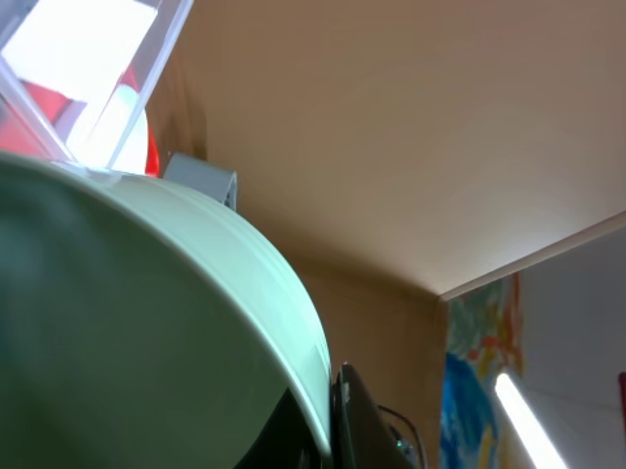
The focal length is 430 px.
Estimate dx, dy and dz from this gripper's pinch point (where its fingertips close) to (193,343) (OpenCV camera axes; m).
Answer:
(-0.038, -0.002, 0.030)

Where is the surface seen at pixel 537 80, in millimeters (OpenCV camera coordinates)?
(279, -192, 510)

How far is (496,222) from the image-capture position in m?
0.812

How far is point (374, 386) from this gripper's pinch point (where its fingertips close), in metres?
1.015

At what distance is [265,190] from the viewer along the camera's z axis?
0.883 metres

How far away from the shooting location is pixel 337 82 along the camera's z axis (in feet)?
1.922

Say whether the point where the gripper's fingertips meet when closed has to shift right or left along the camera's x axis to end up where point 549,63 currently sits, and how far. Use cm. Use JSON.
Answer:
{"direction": "right", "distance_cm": 27.7}

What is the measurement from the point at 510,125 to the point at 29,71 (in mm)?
564

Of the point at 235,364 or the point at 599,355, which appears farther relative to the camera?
the point at 599,355

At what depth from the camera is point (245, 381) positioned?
12.2 centimetres

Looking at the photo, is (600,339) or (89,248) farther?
(600,339)

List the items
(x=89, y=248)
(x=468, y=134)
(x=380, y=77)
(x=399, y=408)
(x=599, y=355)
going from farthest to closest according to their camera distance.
(x=599, y=355), (x=399, y=408), (x=468, y=134), (x=380, y=77), (x=89, y=248)

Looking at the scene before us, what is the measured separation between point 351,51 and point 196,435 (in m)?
0.505

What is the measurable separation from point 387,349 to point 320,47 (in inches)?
30.88

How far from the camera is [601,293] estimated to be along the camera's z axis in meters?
2.256

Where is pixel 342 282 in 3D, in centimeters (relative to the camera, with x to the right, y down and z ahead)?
(8.0, 12.8, 113.8)

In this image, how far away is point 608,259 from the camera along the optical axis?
7.531ft

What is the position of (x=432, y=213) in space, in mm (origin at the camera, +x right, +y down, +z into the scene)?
(236, -43, 827)

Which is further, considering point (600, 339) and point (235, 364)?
point (600, 339)

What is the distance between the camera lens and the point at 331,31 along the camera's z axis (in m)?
0.512

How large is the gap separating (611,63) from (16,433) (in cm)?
60.6

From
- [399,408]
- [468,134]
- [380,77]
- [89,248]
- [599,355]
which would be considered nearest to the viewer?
[89,248]

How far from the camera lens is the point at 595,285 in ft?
7.500

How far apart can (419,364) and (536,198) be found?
1.773 ft

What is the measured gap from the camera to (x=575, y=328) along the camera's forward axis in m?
2.267

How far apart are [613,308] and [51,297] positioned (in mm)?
2717

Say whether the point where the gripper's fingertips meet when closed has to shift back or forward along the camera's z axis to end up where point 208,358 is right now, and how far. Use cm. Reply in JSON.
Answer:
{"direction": "forward", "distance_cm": 2.9}
